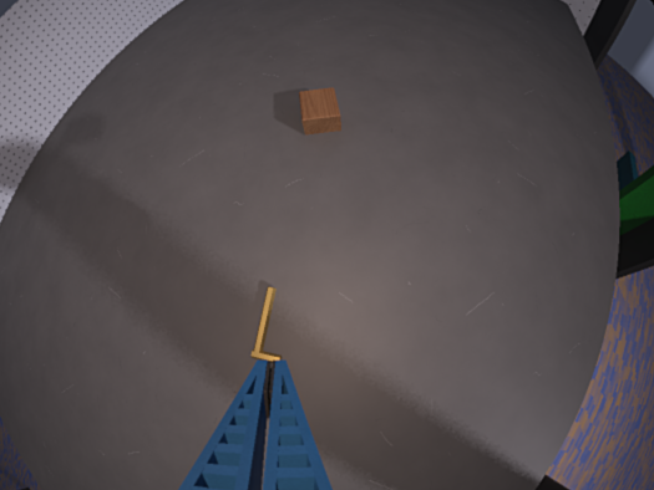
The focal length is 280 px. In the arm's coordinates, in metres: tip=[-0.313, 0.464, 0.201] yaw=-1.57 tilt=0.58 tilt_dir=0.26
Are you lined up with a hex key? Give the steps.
Hex key: at (264, 327)
Spot straight below the gripper: (307, 357)
Offset right in the image ≈ -0.034 m
Offset up in the image ≈ 0.025 m
Image right, in the arm's axes = (cos(yaw), sin(yaw)) = (cos(-1.57), sin(-1.57)) = (0.001, -1.000)
Image up, in the arm's axes = (-sin(yaw), cos(yaw)) = (1.000, 0.001)
Move = offset right × image right + offset up × image up = -0.034 × (0.001, -1.000) + 0.025 × (1.000, 0.001) = (0.025, 0.034) m
New position = tip + move = (-0.313, 0.464) + (0.025, 0.034) = (-0.288, 0.498) m
Distance to move = √(0.025² + 0.034²) = 0.042 m
Lined up (within 0.02 m)? 0.042 ≥ 0.02, so no
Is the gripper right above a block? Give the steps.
Block: at (319, 111)
Spot straight below the gripper: (307, 357)
Offset right in the image ≈ 0.026 m
Offset up in the image ≈ 0.226 m
Image right, in the arm's axes = (cos(yaw), sin(yaw)) = (cos(-1.57), sin(-1.57)) = (0.001, -1.000)
Image up, in the arm's axes = (-sin(yaw), cos(yaw)) = (1.000, 0.001)
Move = offset right × image right + offset up × image up = 0.026 × (0.001, -1.000) + 0.226 × (1.000, 0.001) = (0.226, -0.026) m
New position = tip + move = (-0.313, 0.464) + (0.226, -0.026) = (-0.087, 0.438) m
Distance to move = √(0.226² + (-0.026)²) = 0.227 m
Lined up (within 0.02 m)? 0.227 ≥ 0.02, so no
